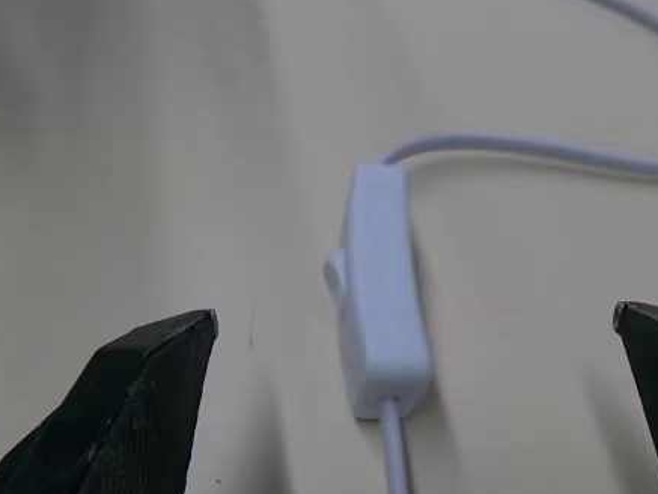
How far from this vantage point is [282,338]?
0.151 meters

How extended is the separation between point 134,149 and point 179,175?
1.9 centimetres

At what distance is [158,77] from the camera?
8.37 inches

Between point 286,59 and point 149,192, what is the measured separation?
0.255 feet

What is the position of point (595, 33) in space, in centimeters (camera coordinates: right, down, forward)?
(10.8, -8.7, 23.8)

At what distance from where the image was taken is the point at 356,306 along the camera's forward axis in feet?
0.418

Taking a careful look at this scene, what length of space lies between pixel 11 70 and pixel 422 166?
0.147 m

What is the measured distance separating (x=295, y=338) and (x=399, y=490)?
46 millimetres

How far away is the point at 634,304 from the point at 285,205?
10.6cm

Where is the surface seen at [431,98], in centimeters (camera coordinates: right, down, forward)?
(3.6, -5.2, 20.8)

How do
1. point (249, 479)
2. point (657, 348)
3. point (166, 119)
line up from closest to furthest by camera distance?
1. point (657, 348)
2. point (249, 479)
3. point (166, 119)

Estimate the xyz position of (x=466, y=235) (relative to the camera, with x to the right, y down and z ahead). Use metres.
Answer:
(0.039, -0.003, 0.169)

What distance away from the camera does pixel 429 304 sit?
15.6cm

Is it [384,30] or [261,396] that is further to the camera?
[384,30]

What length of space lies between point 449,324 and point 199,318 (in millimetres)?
77

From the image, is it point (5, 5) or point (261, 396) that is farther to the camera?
point (5, 5)

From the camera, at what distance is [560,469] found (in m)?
0.130

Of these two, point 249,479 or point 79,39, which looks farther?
point 79,39

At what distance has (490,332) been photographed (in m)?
0.151

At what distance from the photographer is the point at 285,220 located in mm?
174

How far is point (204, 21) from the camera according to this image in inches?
9.23

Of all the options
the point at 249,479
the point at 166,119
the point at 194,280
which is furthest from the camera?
the point at 166,119

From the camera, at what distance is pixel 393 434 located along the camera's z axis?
0.127m
